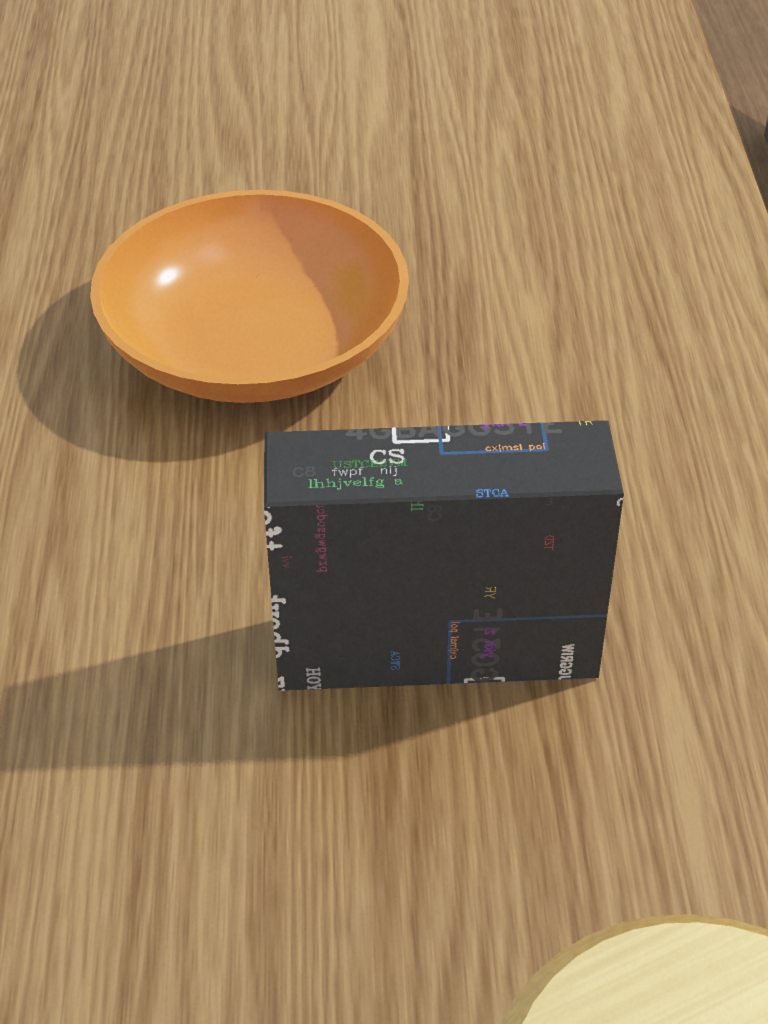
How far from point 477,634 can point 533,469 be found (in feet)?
0.181

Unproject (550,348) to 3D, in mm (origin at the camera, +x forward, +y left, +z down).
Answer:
(567, -57, -56)

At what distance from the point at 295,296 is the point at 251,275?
19 millimetres

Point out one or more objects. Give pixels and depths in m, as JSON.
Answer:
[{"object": "box", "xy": [440, 553], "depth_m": 0.424}]

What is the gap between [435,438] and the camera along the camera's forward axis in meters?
0.426

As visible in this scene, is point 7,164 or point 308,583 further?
point 7,164

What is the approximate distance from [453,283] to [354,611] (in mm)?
192

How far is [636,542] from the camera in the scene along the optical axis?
50.2 centimetres

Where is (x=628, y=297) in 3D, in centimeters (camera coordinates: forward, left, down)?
(58.7, -8.7, -7.6)

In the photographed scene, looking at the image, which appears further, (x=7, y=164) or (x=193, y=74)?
(x=193, y=74)

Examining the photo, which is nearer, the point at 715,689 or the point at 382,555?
the point at 382,555

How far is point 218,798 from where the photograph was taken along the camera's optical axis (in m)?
0.437

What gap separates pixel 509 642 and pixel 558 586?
0.025 metres

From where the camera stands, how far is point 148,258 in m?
0.577

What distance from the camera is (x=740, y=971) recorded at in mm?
279

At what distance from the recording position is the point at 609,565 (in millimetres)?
430

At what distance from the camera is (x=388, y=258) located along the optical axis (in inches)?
22.26

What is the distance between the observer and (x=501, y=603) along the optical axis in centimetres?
43.9
